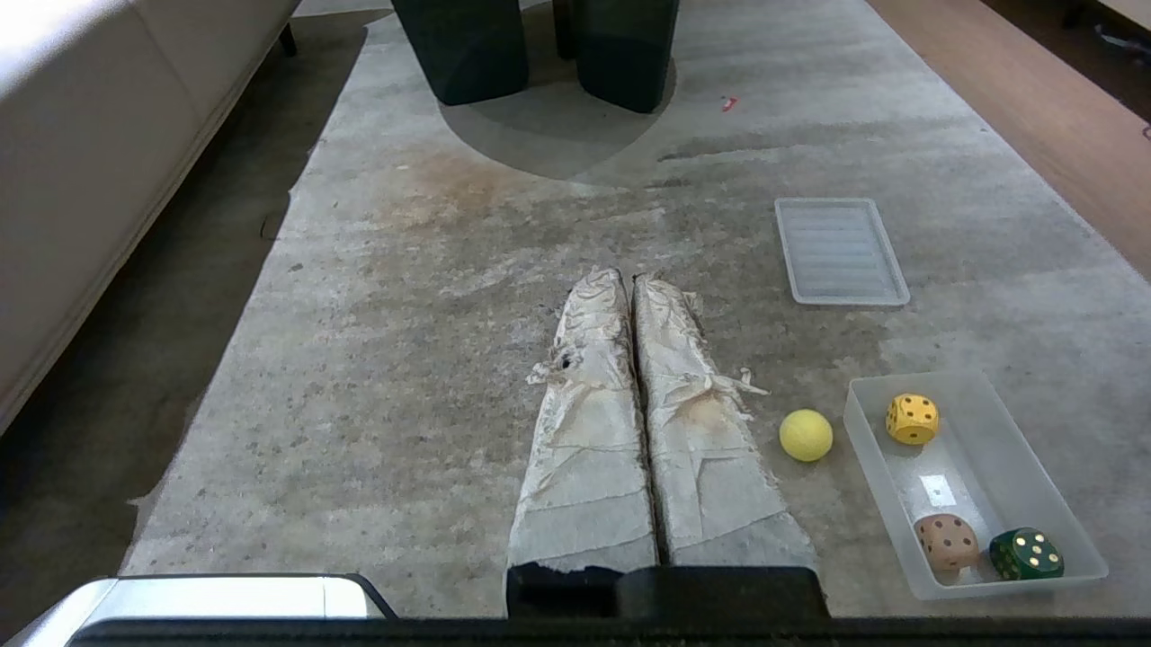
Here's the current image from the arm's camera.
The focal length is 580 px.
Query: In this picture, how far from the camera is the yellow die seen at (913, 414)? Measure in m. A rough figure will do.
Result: 0.74 m
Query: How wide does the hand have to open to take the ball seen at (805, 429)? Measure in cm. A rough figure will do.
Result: 6 cm
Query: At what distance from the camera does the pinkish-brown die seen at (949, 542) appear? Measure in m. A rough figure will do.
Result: 0.64 m
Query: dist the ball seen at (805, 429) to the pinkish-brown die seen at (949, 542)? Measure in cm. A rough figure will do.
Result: 19 cm
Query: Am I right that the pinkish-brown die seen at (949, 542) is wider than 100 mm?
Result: nope
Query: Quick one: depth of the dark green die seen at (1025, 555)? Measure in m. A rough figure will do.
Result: 0.62 m
